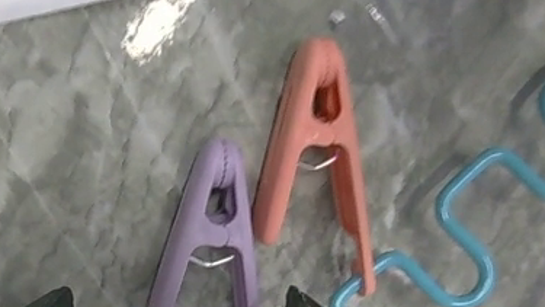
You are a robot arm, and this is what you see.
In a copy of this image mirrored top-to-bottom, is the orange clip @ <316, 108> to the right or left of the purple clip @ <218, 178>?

Right.

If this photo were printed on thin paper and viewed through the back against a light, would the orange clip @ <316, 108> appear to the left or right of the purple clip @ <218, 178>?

Left.

